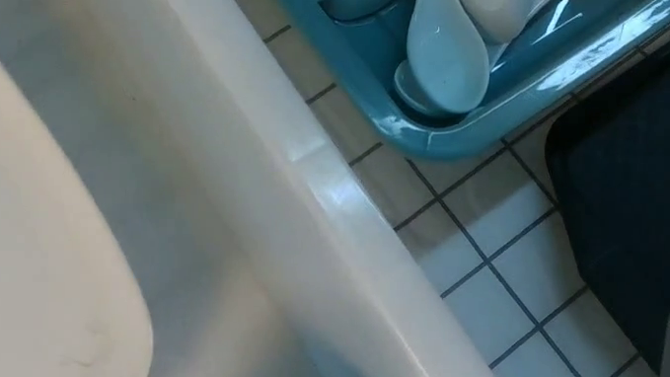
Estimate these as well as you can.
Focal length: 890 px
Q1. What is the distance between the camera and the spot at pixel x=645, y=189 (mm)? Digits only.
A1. 452

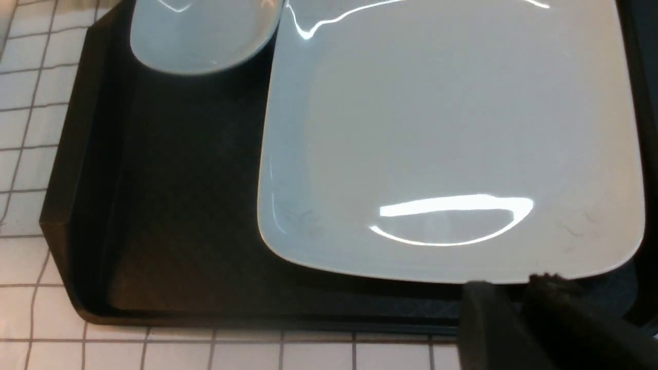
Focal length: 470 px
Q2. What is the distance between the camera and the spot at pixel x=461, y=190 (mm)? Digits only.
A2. 319

